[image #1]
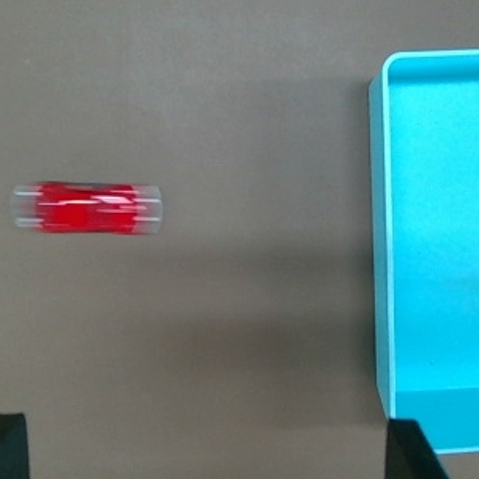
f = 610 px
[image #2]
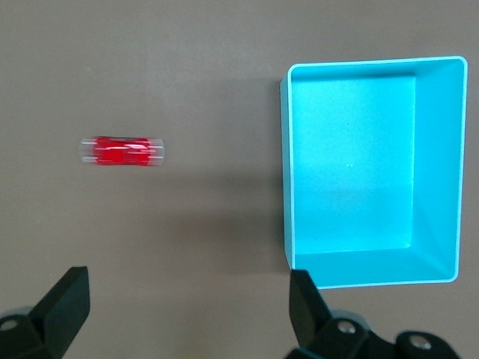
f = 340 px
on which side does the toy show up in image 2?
left

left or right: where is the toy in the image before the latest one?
left

